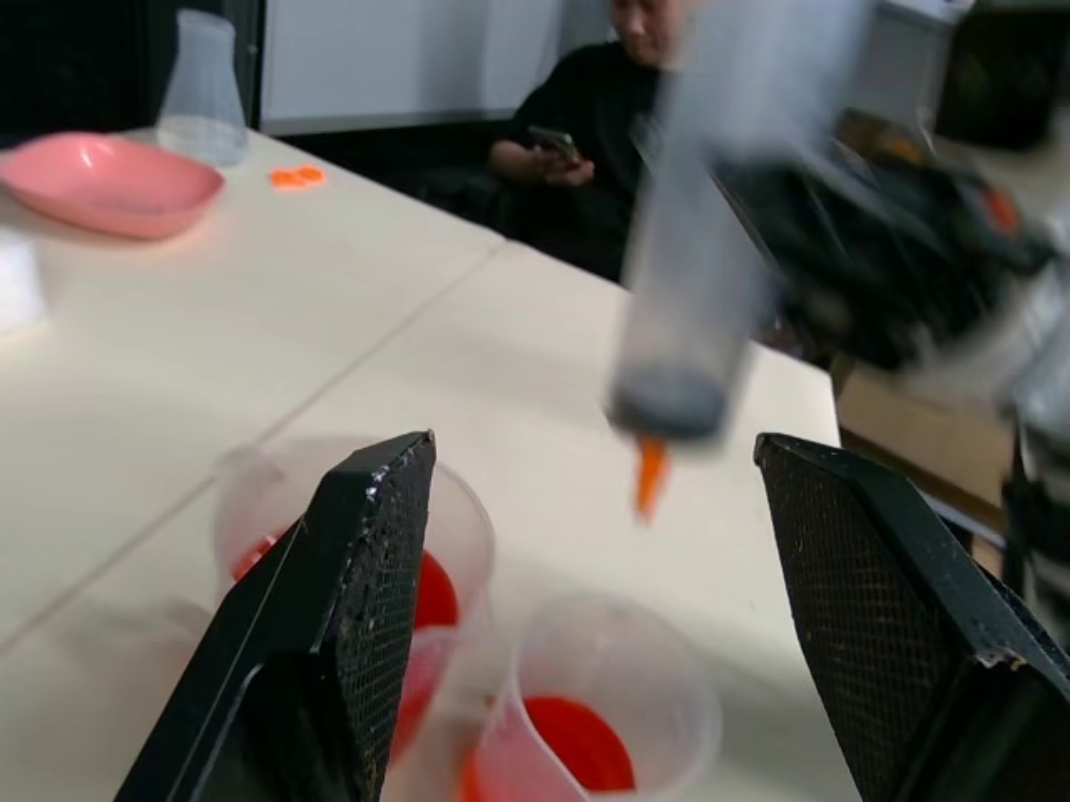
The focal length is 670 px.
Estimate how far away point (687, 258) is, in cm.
16.8
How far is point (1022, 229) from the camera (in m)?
0.170
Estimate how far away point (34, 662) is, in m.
0.261
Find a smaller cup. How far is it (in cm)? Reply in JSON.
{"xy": [607, 710], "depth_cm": 27.5}
